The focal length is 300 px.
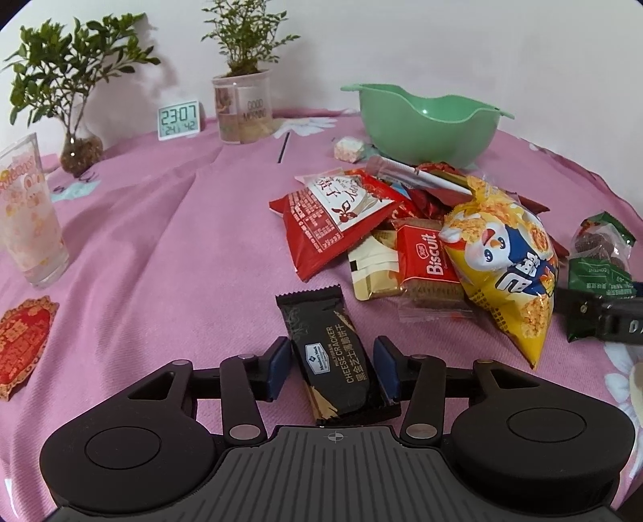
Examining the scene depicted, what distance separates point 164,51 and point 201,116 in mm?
177

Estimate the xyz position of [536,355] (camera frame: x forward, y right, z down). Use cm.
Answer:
(15.1, 12.7, 5.2)

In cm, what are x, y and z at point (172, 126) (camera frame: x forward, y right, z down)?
(49.9, -33.4, -30.3)

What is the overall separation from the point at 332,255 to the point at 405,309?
0.06 m

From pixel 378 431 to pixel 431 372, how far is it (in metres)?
0.04

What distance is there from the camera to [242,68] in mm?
381

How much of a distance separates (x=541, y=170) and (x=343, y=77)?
0.44 metres

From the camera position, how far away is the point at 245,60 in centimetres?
37.2

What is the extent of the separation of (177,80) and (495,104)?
0.76 meters

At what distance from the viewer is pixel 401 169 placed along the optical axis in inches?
10.20

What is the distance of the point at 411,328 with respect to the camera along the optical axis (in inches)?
7.09

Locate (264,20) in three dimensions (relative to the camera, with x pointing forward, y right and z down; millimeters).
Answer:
(340, -111, -402)

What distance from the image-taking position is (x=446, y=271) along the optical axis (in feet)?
0.60

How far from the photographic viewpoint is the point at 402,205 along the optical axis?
9.65 inches

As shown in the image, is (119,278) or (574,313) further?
(119,278)

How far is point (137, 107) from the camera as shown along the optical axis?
46.5cm

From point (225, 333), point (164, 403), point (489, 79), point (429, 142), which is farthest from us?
point (489, 79)

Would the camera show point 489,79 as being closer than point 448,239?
No

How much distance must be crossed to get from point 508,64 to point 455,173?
0.58 metres

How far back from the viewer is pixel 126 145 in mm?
480

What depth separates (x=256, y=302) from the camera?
19.3 centimetres

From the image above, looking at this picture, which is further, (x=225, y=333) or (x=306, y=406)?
(x=225, y=333)

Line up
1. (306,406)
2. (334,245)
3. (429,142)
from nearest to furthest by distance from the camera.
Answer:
1. (306,406)
2. (334,245)
3. (429,142)
